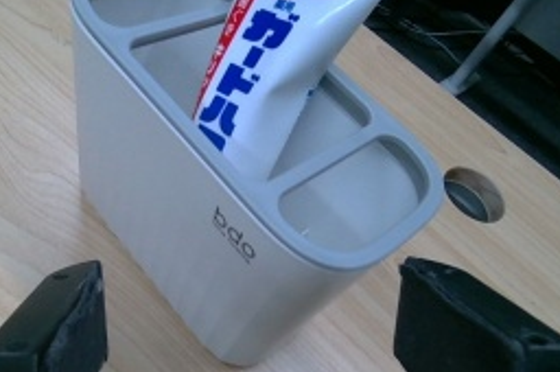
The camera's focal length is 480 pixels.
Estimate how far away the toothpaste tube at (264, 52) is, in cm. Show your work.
Physical size ~ 3.9 cm
Opposite edges: (224, 27), (316, 85)
Apparent size = sqrt((316 - 224)**2 + (85 - 27)**2) = 109 px
Distance from the camera = focal length * physical size / apparent size = 480 * 3.9 / 109 = 17.2 cm
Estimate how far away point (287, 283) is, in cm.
15.6
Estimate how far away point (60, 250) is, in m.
0.24
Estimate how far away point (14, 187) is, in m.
0.26
